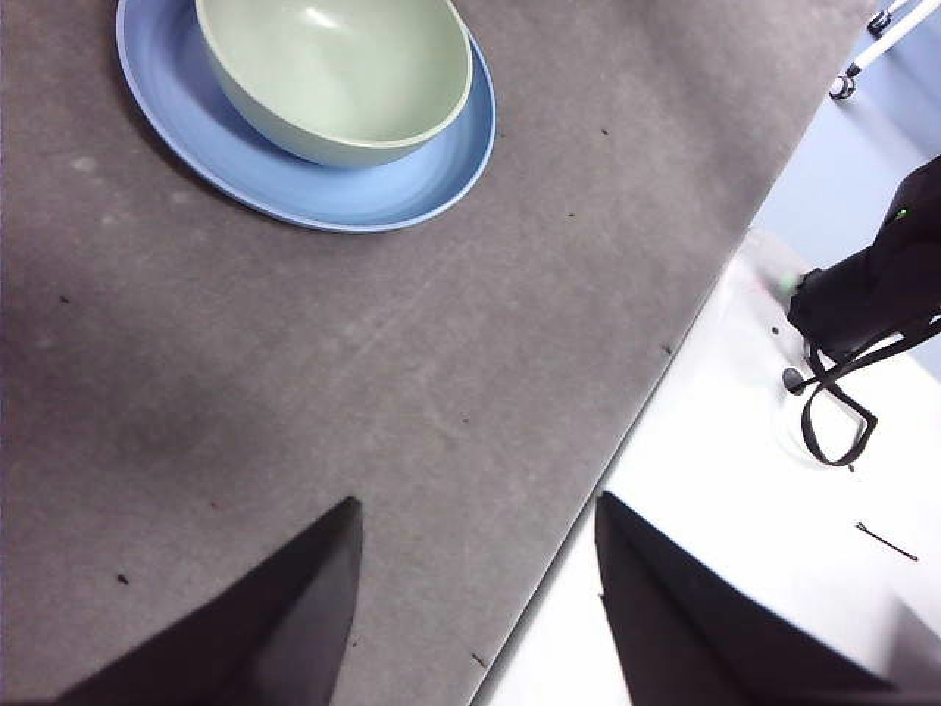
For the bowl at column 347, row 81, what's the left/right correction for the gripper? Round it. Reply in plain English. Answer: The lateral shift required before the jaws line up with the bowl is 8 cm left.
To aim at the blue plate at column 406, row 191, where should the TCP go, across and up or down? Round it. Reply in plain English. Answer: To point right at the blue plate, I need to shift 4 cm left and 2 cm up.
In gripper-forward terms, how far away is the bowl from the tips? Round it. Reply in plain English. Answer: In the gripper's forward direction, the gap from the tips to the bowl measures 32 cm.
Camera frame question: should the TCP go up or down to point at the bowl? Reply in plain English. Answer: In the camera picture, the vertical way to aim at the bowl is up.
How far does the hand need to go straight ahead to be even with the blue plate? Round it. Reply in plain English. Answer: Depth-wise, along the approach, the blue plate lies in front of the fingers by 28 cm.
